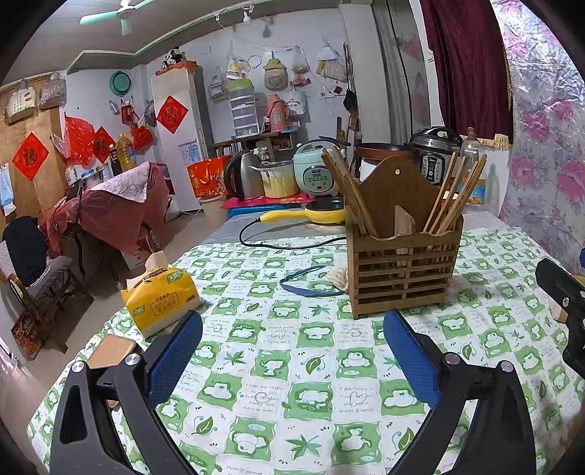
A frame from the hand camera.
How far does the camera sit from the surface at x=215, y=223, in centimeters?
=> Looks like 193.8 centimeters.
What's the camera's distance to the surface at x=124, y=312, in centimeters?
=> The camera is 33.3 centimeters from the surface at x=124, y=312.
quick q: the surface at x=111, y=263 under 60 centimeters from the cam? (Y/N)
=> N
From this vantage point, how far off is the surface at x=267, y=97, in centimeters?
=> Looks like 195.7 centimeters.
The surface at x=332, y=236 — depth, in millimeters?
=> Estimated at 534 millimeters.
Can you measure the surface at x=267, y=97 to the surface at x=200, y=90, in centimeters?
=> Best guess: 78.5 centimeters.
